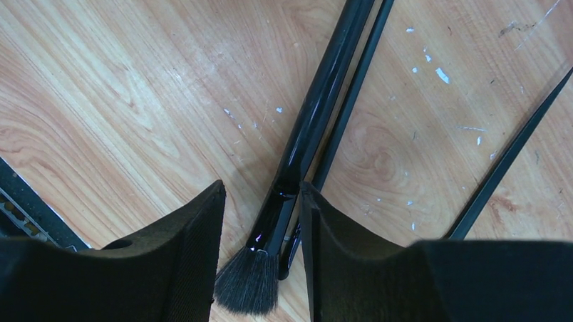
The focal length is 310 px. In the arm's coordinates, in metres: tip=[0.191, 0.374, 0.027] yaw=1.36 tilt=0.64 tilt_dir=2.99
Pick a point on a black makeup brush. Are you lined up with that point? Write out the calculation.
Black makeup brush: at (247, 277)
Going straight down, the gripper lands at: (265, 180)
Error right in the picture: about -0.010 m
Error up in the picture: about -0.055 m
Picture right, in the arm's axes = (cos(yaw), sin(yaw)) = (cos(1.36), sin(1.36)) = (0.209, 0.978)
Picture up, in the arm's axes = (-sin(yaw), cos(yaw)) = (-0.978, 0.209)
Move = error right * picture right + error up * picture up = -0.010 * (0.209, 0.978) + (-0.055) * (-0.978, 0.209) = (0.052, -0.021) m
Target = tip + move = (0.191, 0.374) + (0.052, -0.021) = (0.243, 0.353) m
Distance to move = sqrt(0.052^2 + (-0.021)^2) = 0.056 m
Lined up (within 0.02 m)? 0.056 >= 0.02, so no
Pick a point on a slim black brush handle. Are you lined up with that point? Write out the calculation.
Slim black brush handle: at (346, 110)
Going straight down, the gripper lands at: (265, 180)
Error right in the picture: about 0.040 m
Error up in the picture: about 0.037 m
Picture right, in the arm's axes = (cos(yaw), sin(yaw)) = (cos(1.36), sin(1.36)) = (0.209, 0.978)
Picture up, in the arm's axes = (-sin(yaw), cos(yaw)) = (-0.978, 0.209)
Move = error right * picture right + error up * picture up = 0.040 * (0.209, 0.978) + 0.037 * (-0.978, 0.209) = (-0.028, 0.047) m
Target = tip + move = (0.191, 0.374) + (-0.028, 0.047) = (0.163, 0.421) m
Distance to move = sqrt((-0.028)^2 + 0.047^2) = 0.055 m
Lined up (within 0.02 m)? 0.055 >= 0.02, so no
